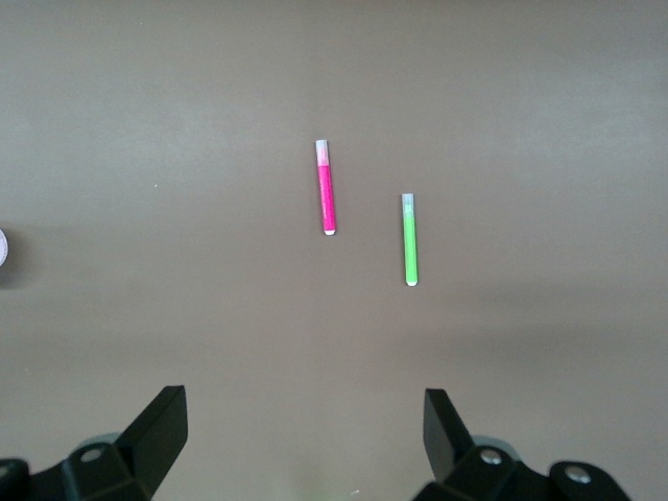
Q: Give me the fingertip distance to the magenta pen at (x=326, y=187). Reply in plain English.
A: The distance separating the magenta pen at (x=326, y=187) from the fingertips is 44.0 cm.
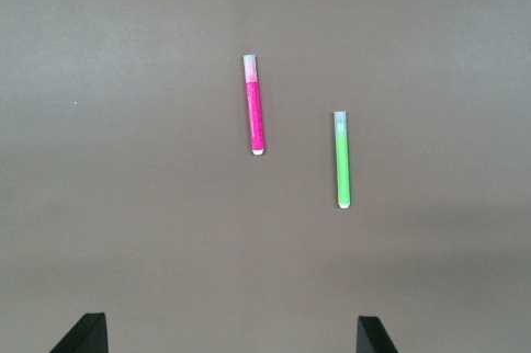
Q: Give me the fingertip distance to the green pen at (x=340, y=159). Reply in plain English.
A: The distance separating the green pen at (x=340, y=159) from the fingertips is 43.9 cm.
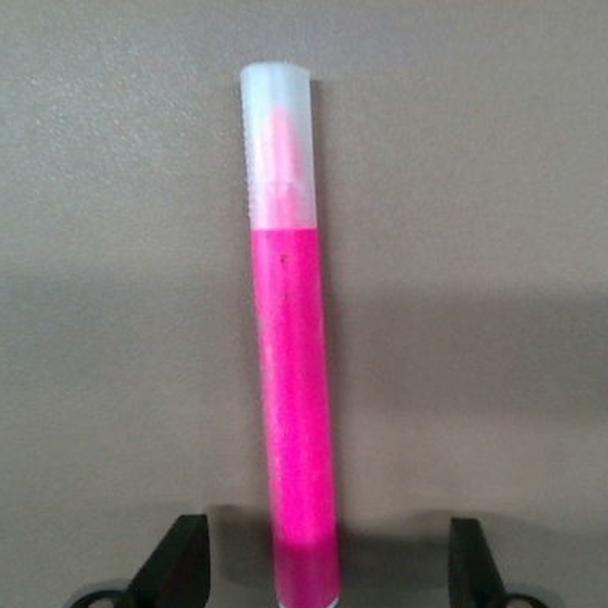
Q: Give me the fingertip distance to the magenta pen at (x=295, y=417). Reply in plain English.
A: The distance separating the magenta pen at (x=295, y=417) from the fingertips is 4.4 cm.
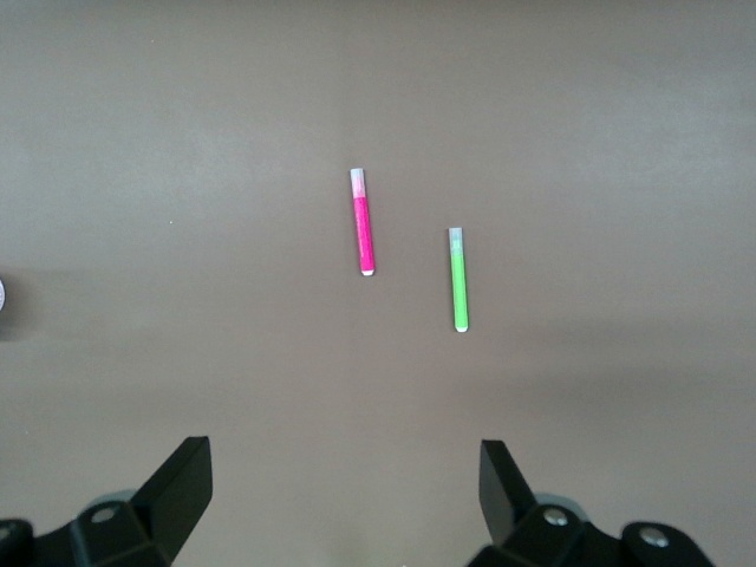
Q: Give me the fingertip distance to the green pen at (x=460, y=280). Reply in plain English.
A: The distance separating the green pen at (x=460, y=280) from the fingertips is 43.3 cm.
